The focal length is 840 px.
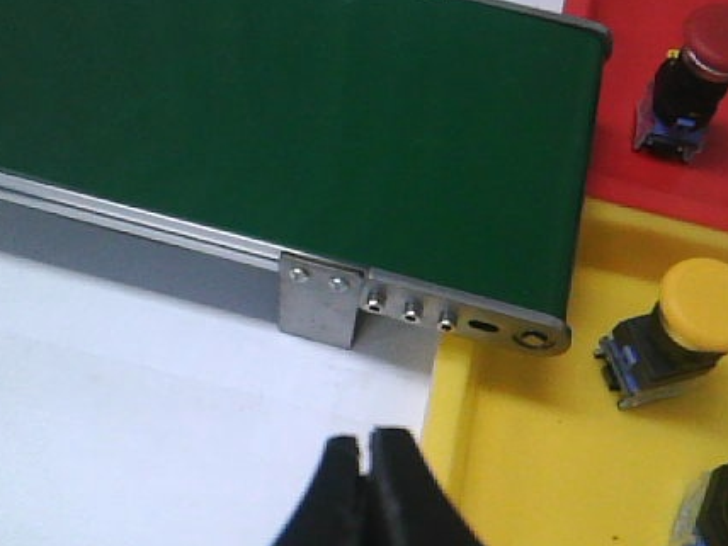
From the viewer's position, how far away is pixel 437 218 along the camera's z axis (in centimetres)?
32.4

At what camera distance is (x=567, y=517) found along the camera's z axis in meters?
0.34

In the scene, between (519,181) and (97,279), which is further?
(97,279)

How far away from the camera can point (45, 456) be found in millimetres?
335

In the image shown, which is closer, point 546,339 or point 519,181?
point 546,339

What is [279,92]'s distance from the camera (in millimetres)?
345

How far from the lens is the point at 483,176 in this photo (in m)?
0.33

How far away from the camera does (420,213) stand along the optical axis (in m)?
0.32

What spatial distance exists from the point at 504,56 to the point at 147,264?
18.4 centimetres

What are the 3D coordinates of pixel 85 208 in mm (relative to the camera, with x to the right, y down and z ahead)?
(-105, -25, 319)

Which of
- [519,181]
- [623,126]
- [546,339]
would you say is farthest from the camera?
[623,126]

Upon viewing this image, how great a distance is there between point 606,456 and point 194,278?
7.70 inches

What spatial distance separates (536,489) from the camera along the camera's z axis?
1.128 feet

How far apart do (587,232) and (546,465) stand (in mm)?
108

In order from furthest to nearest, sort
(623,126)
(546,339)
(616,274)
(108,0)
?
(623,126) > (616,274) > (108,0) > (546,339)

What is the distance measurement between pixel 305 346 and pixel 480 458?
0.292 ft

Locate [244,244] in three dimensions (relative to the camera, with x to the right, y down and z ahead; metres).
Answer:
(-0.045, -0.011, 0.315)

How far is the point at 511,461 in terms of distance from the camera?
0.35m

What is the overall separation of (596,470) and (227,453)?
15.3cm

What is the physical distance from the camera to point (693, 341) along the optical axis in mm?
304

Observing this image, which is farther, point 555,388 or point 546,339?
point 555,388

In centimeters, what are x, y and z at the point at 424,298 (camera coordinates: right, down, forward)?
(2.2, 0.9, 31.0)
